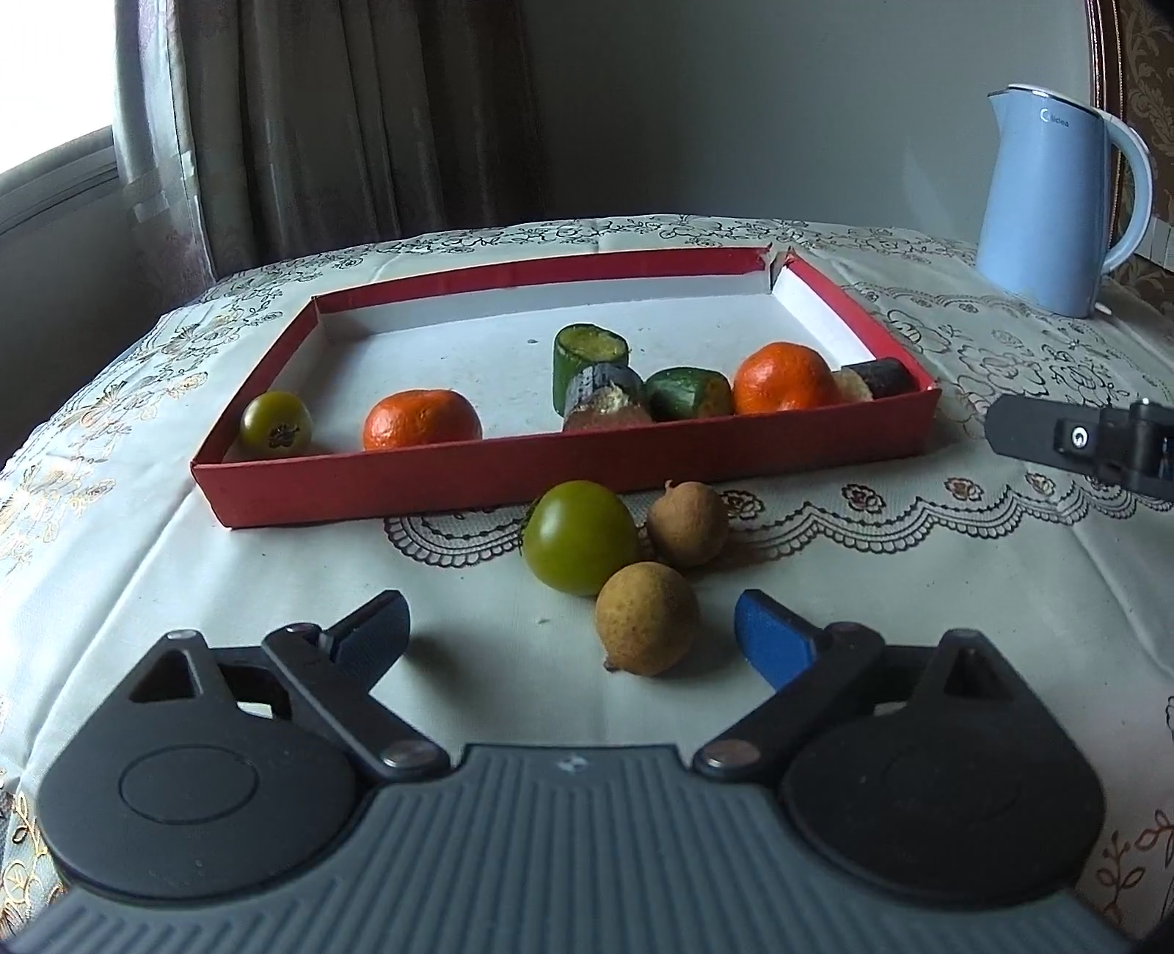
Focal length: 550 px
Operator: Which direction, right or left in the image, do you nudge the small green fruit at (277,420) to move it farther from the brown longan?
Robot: Left.
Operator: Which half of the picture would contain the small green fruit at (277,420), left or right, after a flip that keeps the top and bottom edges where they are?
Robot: Right.
